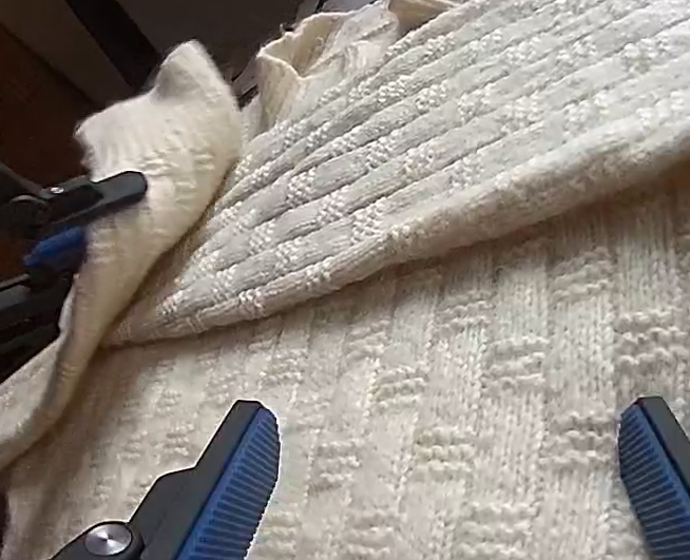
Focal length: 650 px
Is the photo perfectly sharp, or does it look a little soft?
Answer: It looks a little soft, with some of the fine detail smoothed away.
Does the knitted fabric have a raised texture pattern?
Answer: Yes, it has a raised pattern of ribs and small bumpy patches.
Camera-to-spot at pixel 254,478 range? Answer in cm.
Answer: 11.4 cm
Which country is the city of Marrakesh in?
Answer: Morocco
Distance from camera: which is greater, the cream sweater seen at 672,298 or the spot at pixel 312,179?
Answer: The spot at pixel 312,179
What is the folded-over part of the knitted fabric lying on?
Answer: It is lying on top of another layer of the same cream knit.
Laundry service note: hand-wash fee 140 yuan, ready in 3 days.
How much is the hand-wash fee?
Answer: 140 yuan
